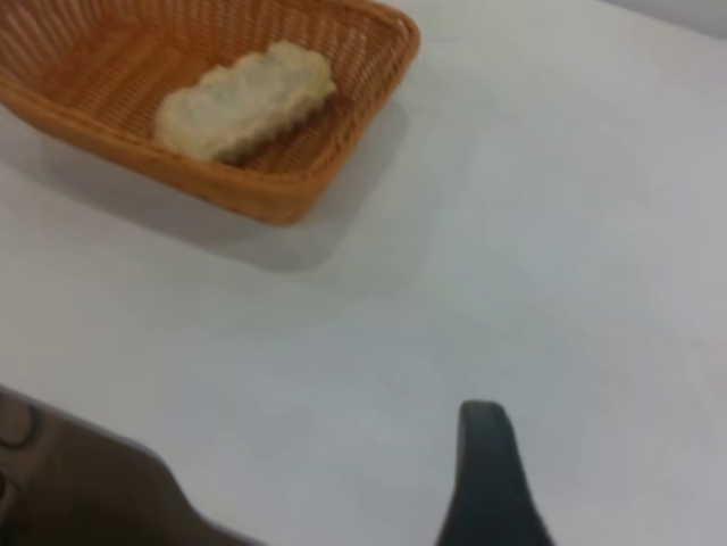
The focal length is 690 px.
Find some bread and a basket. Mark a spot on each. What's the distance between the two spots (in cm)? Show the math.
Bread: at (216, 120), depth ≈ 47.5 cm
Basket: at (89, 67), depth ≈ 55.1 cm
Gap across the image ≈ 12.9 cm
Depth gap = 55.1 − 47.5 = 7.6 cm
Straight-line distance = √(gap across the image² + depth gap²) = √(12.9² + 7.6²) = 15.0 cm
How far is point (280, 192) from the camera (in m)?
0.406
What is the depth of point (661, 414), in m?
0.450
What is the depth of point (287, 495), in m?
0.403
